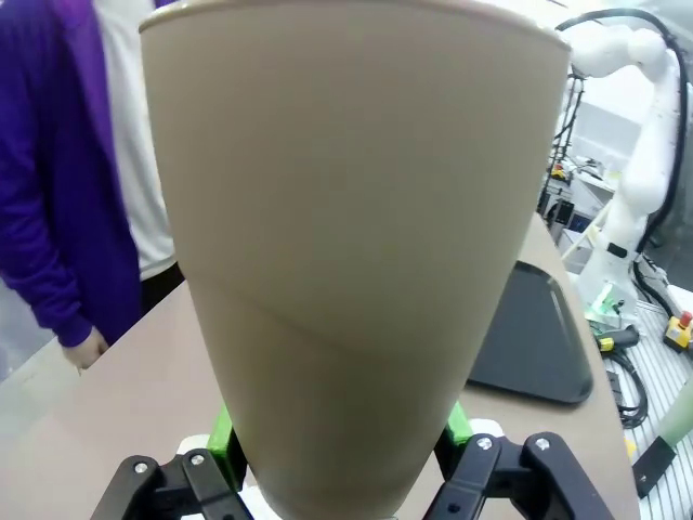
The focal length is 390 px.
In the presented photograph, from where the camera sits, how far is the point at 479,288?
6.7cm

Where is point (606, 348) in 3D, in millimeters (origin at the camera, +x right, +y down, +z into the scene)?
(554, 165, 673)

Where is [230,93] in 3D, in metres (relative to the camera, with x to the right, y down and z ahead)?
(-0.016, -0.025, 0.052)

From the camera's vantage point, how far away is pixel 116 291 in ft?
1.876

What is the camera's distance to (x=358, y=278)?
61mm

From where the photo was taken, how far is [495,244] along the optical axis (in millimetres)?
63

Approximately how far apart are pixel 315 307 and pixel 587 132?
2.477 meters

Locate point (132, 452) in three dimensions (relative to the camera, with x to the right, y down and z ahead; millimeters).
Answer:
(-174, 155, 275)

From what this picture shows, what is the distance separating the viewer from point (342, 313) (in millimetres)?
63

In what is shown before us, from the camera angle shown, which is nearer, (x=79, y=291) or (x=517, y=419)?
(x=517, y=419)

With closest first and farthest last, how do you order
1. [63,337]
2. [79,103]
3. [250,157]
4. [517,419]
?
[250,157]
[517,419]
[79,103]
[63,337]

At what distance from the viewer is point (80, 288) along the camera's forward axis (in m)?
0.545

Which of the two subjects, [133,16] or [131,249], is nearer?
[133,16]

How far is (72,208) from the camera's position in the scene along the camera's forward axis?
0.495m

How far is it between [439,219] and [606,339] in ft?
2.730

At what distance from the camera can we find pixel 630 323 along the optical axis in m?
0.768

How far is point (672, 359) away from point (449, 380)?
3.470 feet

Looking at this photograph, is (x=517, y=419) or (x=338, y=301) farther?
(x=517, y=419)

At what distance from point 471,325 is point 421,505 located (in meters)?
0.281

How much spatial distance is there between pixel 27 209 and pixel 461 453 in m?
0.596

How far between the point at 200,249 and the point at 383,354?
0.036 m

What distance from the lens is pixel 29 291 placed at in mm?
451

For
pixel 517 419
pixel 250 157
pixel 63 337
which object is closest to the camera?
pixel 250 157
